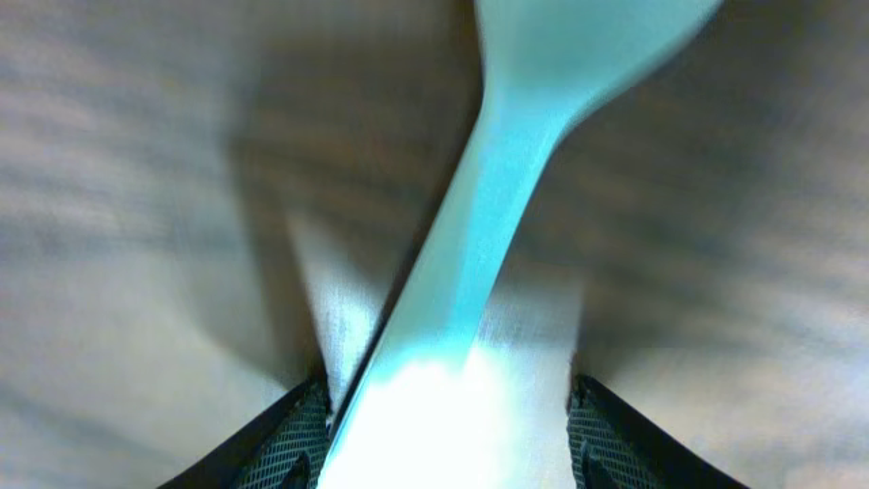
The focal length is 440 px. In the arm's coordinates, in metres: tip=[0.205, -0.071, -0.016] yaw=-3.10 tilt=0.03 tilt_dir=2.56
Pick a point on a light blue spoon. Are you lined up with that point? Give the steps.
Light blue spoon: pixel (503, 177)
Where the gripper would land: (433, 401)
Offset right in the picture ≈ 0.011 m
Offset up in the picture ≈ 0.051 m
Picture right, in the arm's axes = (cos(yaw), sin(yaw)) = (cos(-3.10), sin(-3.10)) = (-0.999, -0.042)
Picture up, in the arm's axes = (-sin(yaw), cos(yaw)) = (0.042, -0.999)
Move = offset right × picture right + offset up × picture up = 0.011 × (-0.999, -0.042) + 0.051 × (0.042, -0.999) = (-0.009, -0.051) m
New position = tip + move = (0.205, -0.071) + (-0.009, -0.051) = (0.196, -0.122) m
Length of the move = √((-0.009)² + (-0.051)²) = 0.052 m
Lined up (within 0.02 m)? 0.052 ≥ 0.02, so no
